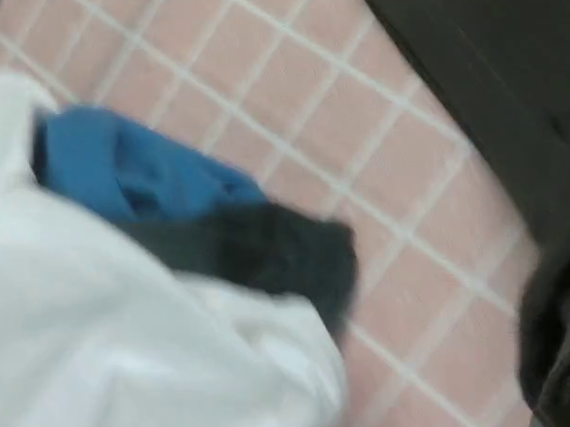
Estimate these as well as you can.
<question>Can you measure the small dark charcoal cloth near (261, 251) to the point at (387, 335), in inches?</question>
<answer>2.8in.</answer>
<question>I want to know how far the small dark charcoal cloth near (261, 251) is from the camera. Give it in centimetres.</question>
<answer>33.3cm.</answer>
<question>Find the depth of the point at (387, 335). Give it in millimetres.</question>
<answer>359mm.</answer>
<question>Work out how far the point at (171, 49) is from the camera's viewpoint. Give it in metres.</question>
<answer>0.445m.</answer>
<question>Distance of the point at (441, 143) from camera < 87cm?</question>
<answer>Yes.</answer>
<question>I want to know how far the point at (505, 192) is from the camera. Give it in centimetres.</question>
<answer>34.8cm.</answer>
